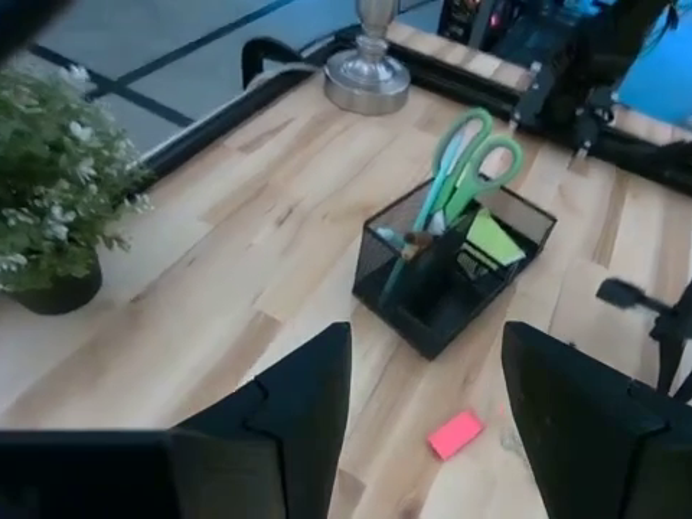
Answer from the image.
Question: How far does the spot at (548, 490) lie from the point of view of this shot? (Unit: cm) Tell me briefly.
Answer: 8.0 centimeters from the camera.

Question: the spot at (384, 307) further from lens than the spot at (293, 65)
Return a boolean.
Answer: false

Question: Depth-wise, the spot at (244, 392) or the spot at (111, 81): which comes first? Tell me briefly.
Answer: That's the spot at (244, 392).

